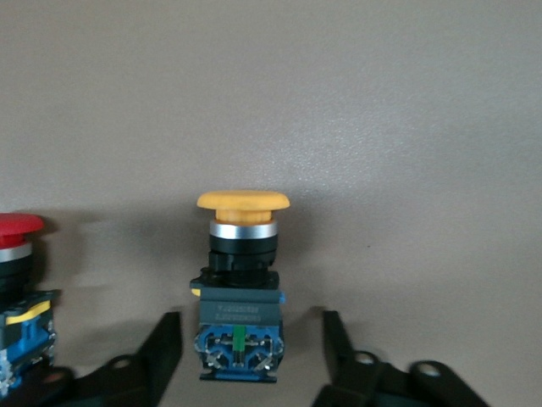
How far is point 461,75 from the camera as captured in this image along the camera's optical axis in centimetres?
15.7

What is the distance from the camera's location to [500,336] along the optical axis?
0.531 ft

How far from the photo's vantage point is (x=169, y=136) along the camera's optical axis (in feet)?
0.519

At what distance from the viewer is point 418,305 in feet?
0.529

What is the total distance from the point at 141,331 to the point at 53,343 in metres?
0.044

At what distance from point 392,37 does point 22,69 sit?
0.179m

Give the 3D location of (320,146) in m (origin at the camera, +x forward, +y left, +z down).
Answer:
(0.159, -0.023, -0.028)

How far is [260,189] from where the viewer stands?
0.160 m

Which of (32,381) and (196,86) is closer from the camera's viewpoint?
(32,381)

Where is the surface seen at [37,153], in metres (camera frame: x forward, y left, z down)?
(0.158, 0.114, -0.025)

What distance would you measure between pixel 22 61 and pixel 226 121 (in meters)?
0.102

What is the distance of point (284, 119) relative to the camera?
6.22 inches

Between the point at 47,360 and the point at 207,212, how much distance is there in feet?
0.349

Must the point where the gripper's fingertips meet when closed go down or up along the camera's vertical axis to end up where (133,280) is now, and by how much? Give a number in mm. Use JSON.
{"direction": "up", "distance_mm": 23}

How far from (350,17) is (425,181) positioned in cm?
8.7

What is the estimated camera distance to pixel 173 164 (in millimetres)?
159

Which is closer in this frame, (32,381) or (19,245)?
(32,381)

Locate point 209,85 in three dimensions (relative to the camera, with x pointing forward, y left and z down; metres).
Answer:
(0.157, 0.031, -0.057)

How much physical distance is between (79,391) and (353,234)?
12.4cm

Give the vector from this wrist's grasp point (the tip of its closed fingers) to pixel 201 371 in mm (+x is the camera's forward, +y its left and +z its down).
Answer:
(-21, 21, 13)

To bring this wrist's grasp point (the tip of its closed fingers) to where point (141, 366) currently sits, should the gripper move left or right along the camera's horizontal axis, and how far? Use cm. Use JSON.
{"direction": "left", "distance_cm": 3.4}

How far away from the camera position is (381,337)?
162mm

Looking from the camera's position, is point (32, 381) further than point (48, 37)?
No

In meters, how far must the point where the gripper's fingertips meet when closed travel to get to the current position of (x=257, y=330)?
0.024

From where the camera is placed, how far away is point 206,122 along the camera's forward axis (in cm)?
15.8
